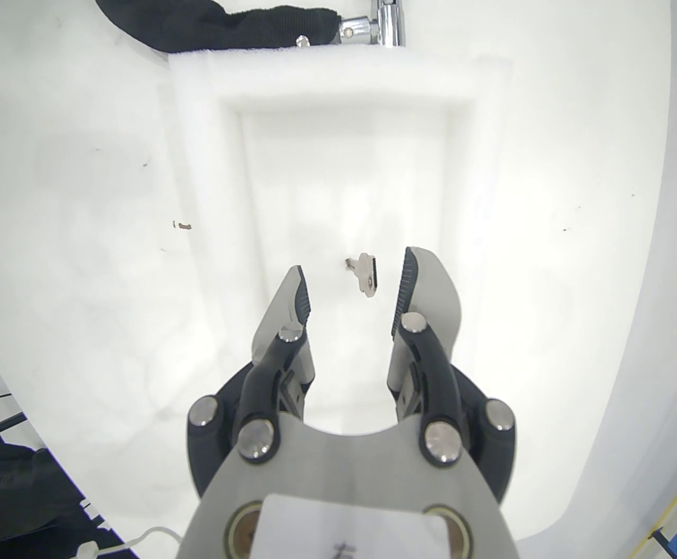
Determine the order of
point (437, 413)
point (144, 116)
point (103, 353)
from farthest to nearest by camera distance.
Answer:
point (103, 353), point (144, 116), point (437, 413)

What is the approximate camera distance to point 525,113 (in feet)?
0.525

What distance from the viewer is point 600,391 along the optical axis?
24.4cm

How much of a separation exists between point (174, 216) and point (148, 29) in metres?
0.100

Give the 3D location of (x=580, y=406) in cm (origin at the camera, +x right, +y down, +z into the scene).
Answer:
(24.1, 14.1, 24.9)

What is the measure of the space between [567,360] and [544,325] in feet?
0.175

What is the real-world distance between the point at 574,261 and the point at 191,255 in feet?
0.938

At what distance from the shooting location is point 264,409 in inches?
2.41

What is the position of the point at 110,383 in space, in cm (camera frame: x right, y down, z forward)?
(-18.8, 9.1, 18.8)

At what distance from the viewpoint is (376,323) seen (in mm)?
194

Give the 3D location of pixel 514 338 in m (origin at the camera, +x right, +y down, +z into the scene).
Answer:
(0.144, 0.058, 0.215)

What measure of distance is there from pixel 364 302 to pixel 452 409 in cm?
12.7

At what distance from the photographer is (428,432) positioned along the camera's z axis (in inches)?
2.24

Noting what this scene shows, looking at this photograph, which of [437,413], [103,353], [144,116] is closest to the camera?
[437,413]

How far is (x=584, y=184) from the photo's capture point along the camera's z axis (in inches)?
6.98

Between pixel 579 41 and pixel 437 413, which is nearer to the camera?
pixel 437 413

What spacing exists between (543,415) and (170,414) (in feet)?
1.155

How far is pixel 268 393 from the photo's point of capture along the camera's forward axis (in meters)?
0.065

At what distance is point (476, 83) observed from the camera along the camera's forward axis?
0.138 metres

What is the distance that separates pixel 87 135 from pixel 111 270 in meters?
0.086

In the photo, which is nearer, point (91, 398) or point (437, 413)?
point (437, 413)

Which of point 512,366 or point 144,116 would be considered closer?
point 144,116

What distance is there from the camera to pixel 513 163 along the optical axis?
17.0cm
